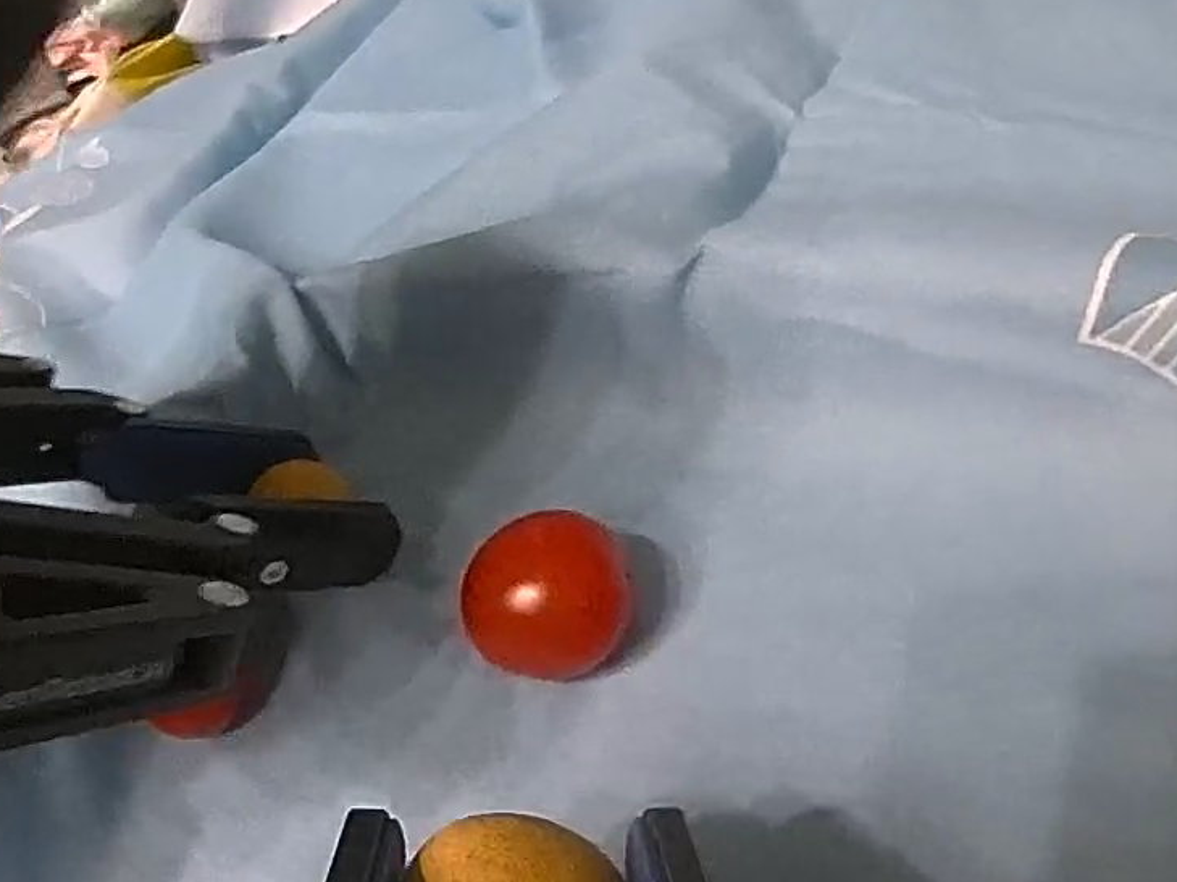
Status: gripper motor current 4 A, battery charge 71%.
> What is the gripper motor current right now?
4 A
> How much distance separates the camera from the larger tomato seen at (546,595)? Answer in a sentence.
The estimated depth of the larger tomato seen at (546,595) from the camera is 6.9 inches.
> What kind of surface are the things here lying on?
A wrinkled light blue cloth
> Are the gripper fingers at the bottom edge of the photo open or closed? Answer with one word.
Open
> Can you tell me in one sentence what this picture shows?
A shiny red, tomato-like ball sits on a wrinkled light blue cloth, with a black mechanical gripper reaching in from the left and a yellowish round object between two dark fingers at the bottom edge.
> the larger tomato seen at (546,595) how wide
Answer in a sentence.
In reality, the larger tomato seen at (546,595) is 1.3 inches wide.
